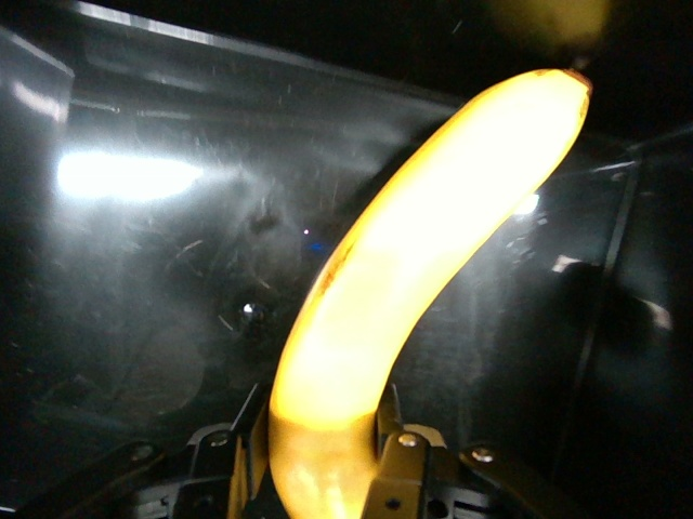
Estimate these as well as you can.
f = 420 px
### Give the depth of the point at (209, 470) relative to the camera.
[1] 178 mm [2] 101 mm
[2]

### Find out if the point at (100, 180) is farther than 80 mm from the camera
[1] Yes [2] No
[1]

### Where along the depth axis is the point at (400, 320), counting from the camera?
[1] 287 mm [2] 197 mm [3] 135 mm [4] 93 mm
[3]

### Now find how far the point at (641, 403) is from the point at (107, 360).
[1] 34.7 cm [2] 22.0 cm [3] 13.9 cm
[2]

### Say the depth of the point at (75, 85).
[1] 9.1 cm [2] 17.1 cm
[2]

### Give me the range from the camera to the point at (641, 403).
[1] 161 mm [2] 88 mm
[1]

